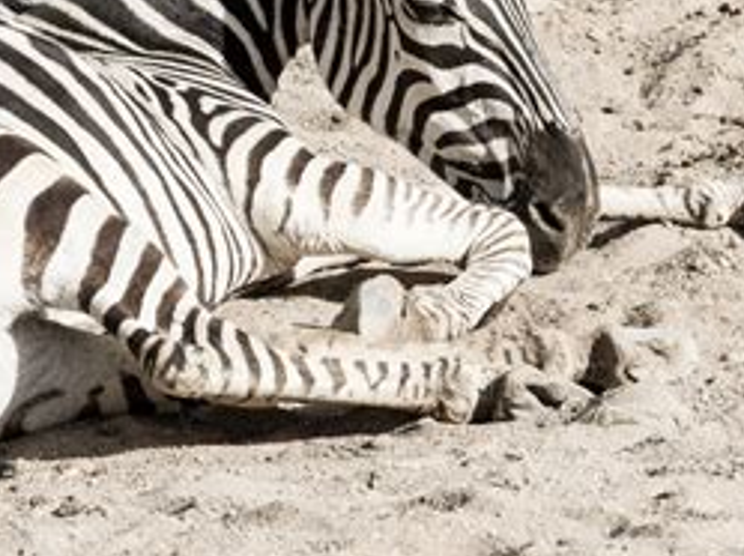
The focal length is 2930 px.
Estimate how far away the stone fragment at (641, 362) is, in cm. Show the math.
Endpoints: (588, 358), (698, 358)
True size ≈ 26.0 cm
Size in pixels = 698 - 588 = 110 px
Depth = focal length · true size / size in pixels = 2930 · 26.0 / 110 = 692.5 cm
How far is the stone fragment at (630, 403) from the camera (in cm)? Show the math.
Endpoints: (585, 412), (693, 418)
True size ≈ 24.2 cm
Size in pixels = √((693 - 585)² + (418 - 412)²) = 108 px
Depth = focal length · true size / size in pixels = 2930 · 24.2 / 108 = 656.5 cm
